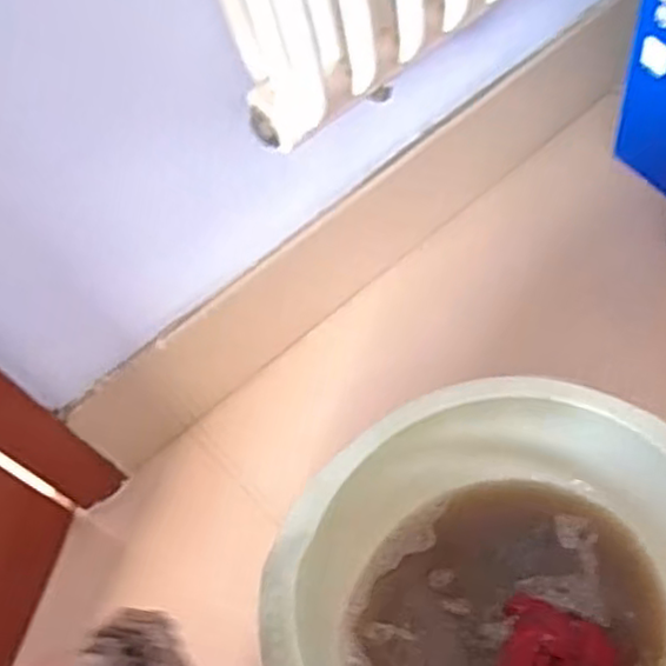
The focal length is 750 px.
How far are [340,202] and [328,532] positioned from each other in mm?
370

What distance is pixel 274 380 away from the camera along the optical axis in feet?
2.911

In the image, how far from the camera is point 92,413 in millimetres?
776

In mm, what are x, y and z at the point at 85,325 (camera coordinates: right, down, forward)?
(-208, 4, 741)

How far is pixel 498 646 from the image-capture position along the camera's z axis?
2.081 ft

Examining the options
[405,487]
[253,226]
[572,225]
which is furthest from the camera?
[572,225]

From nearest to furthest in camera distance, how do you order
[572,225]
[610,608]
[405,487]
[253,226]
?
[610,608] < [405,487] < [253,226] < [572,225]

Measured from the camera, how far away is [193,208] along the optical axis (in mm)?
785

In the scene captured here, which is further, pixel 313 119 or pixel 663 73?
pixel 663 73

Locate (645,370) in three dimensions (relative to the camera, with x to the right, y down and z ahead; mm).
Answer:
(454, 50, 1048)

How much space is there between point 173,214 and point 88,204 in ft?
0.252

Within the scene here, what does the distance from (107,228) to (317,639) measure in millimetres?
395

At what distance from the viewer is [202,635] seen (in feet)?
2.463

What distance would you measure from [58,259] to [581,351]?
26.27 inches

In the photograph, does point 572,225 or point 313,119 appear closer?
point 313,119

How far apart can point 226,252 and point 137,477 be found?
0.254 meters

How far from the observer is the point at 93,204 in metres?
0.727

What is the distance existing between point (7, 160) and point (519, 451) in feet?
1.618

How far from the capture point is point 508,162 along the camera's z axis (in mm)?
980

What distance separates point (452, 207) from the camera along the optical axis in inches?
38.08

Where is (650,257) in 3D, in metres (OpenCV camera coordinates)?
(0.444, -0.107, 1.036)

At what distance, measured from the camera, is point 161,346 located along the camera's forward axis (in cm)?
79.3
